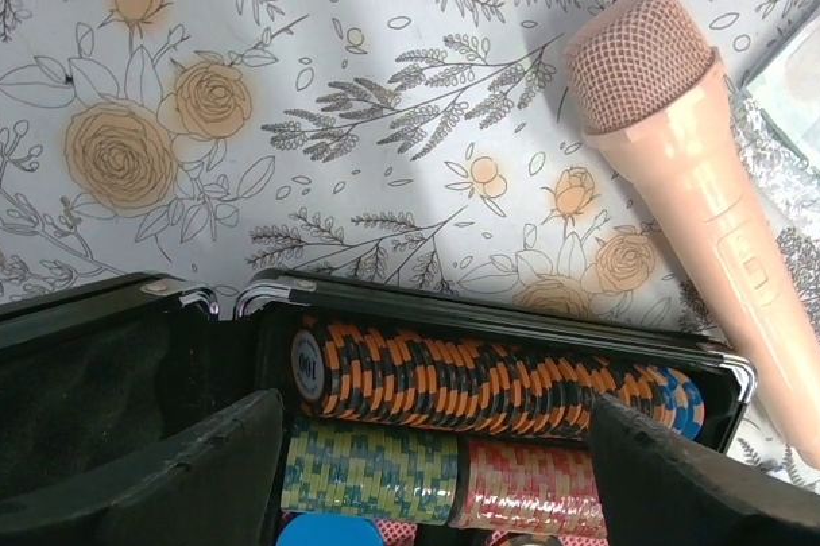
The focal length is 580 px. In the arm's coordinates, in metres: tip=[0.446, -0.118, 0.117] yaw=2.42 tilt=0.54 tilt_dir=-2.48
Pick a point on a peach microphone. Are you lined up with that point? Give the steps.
Peach microphone: at (641, 59)
Going straight down, the gripper lands at: (412, 318)
Error right in the image: about 0.071 m
Error up in the image: about 0.088 m
Image right, in the arm's axes = (cos(yaw), sin(yaw)) = (cos(2.42), sin(2.42)) = (-0.751, 0.661)
Image up, in the arm's axes = (-sin(yaw), cos(yaw)) = (-0.661, -0.751)
Move = error right * image right + error up * image up = 0.071 * (-0.751, 0.661) + 0.088 * (-0.661, -0.751) = (-0.111, -0.019) m
New position = tip + move = (0.446, -0.118) + (-0.111, -0.019) = (0.335, -0.137) m
Distance to move = sqrt((-0.111)^2 + (-0.019)^2) = 0.113 m
Lined up (within 0.02 m)? 0.113 >= 0.02, so no
